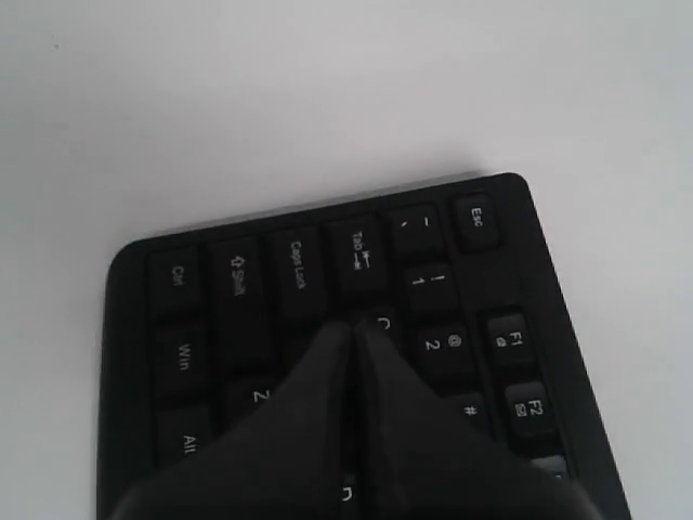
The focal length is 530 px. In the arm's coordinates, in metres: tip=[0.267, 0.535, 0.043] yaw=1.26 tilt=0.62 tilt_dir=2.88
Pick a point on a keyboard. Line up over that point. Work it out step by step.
Keyboard: at (214, 309)
Going straight down, the gripper lands at: (352, 386)
Gap right in the picture: about -0.042 m
Gap up in the picture: about 0.022 m
Picture right, in the arm's axes = (cos(yaw), sin(yaw)) = (cos(1.26), sin(1.26)) = (0.306, 0.952)
Picture up, in the arm's axes = (-sin(yaw), cos(yaw)) = (-0.952, 0.306)
Move = gap right * picture right + gap up * picture up = -0.042 * (0.306, 0.952) + 0.022 * (-0.952, 0.306) = (-0.034, -0.033) m
Target = tip + move = (0.267, 0.535) + (-0.034, -0.033) = (0.233, 0.502) m
Distance to move = sqrt((-0.034)^2 + (-0.033)^2) = 0.047 m
Already lined up (within 0.02 m)? 0.047 >= 0.02, so no
